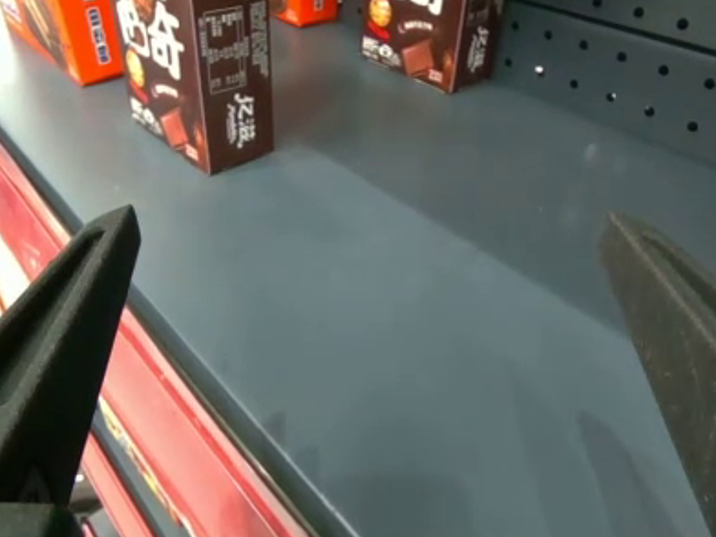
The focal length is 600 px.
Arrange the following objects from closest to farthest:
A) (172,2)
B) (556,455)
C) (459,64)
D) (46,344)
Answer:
(46,344) < (556,455) < (172,2) < (459,64)

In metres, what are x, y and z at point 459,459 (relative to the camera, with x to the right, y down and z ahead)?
(0.035, 0.066, 0.212)

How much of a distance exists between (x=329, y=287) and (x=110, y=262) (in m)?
0.175

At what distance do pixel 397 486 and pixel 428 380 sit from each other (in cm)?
4.7

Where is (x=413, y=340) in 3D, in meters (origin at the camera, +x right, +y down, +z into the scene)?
(0.023, 0.030, 0.254)

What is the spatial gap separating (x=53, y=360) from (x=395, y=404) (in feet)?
0.532

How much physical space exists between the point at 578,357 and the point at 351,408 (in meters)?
0.095

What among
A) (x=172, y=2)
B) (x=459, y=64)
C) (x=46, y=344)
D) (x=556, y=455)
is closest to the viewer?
(x=46, y=344)

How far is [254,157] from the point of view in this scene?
368mm

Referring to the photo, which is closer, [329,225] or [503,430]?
[503,430]

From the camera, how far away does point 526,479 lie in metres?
0.206

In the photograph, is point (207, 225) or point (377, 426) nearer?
point (377, 426)

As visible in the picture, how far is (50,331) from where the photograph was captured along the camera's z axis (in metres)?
0.087

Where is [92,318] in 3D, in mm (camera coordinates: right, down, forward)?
(-44, 8, 97)

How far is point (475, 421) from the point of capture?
0.734ft

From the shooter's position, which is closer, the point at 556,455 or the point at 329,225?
the point at 556,455

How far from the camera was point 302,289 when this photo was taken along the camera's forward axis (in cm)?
27.7

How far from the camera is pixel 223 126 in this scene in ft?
1.126

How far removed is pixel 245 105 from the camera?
34.8 cm

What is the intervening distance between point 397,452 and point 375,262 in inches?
4.07

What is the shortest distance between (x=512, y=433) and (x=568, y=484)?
0.024m

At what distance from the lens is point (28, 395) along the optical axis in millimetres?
75

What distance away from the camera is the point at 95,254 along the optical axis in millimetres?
103
